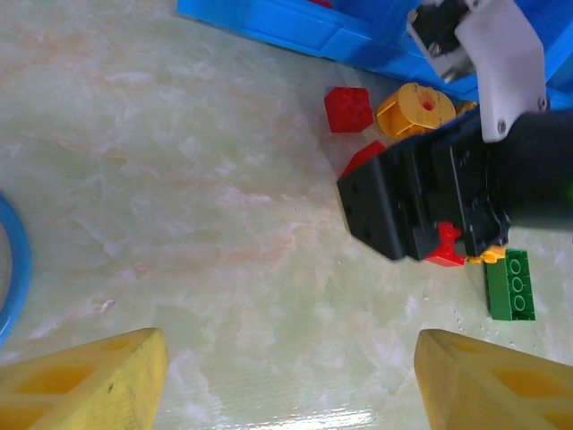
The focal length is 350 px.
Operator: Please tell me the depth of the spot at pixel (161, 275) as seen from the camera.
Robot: Roughly 0.226 meters.
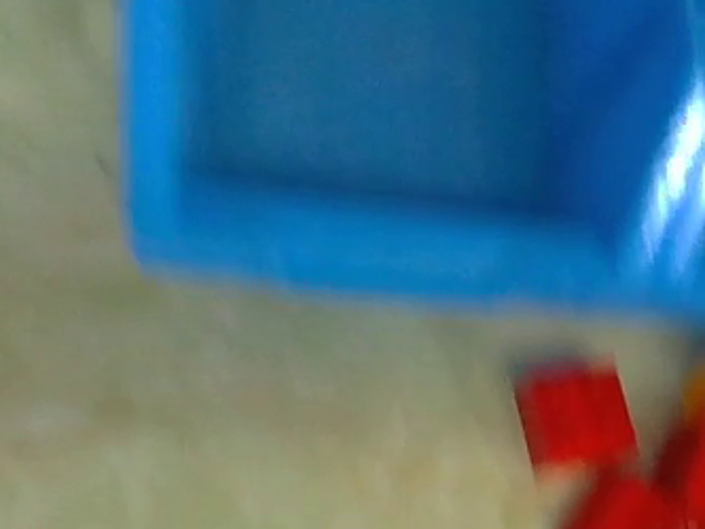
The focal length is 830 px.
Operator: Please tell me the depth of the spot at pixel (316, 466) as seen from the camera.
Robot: Roughly 0.269 meters.
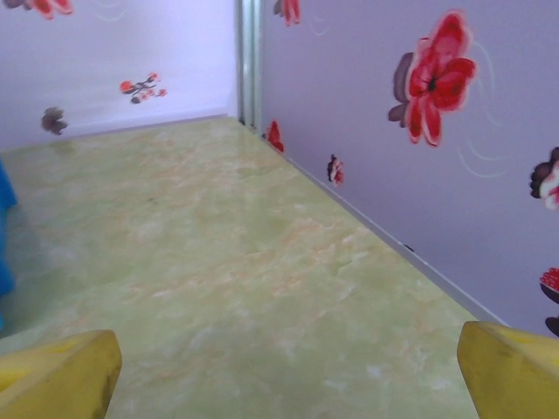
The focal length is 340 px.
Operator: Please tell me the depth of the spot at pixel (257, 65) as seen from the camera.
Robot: Roughly 0.587 meters.
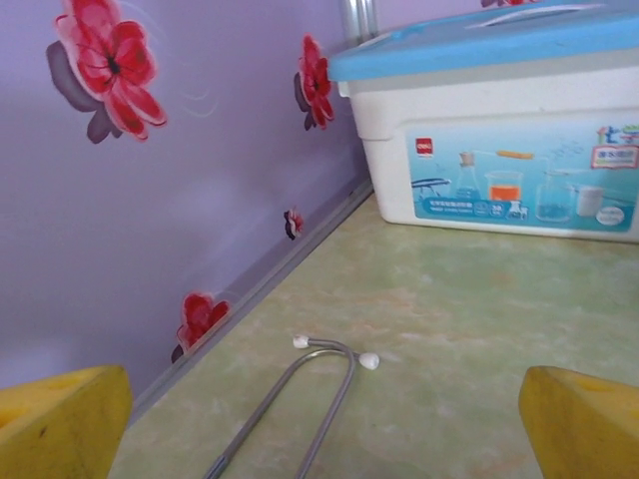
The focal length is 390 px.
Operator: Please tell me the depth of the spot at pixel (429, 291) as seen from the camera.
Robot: Roughly 0.335 meters.
